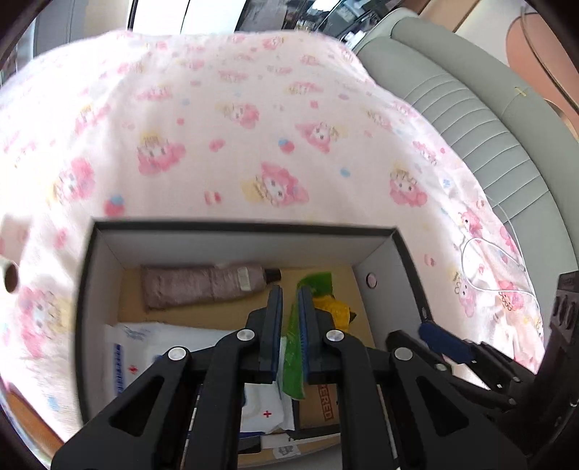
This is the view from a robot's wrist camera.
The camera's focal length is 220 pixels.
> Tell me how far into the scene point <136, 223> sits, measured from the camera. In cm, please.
Approximately 14.2 centimetres.
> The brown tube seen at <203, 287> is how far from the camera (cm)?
I'd say 19.4 centimetres.
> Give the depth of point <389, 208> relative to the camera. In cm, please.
Depth: 33.0 centimetres.
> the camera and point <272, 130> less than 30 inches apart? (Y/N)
Y
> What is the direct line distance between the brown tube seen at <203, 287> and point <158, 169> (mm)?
That's roughly 192 millimetres.
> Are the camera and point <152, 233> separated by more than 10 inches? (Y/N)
N
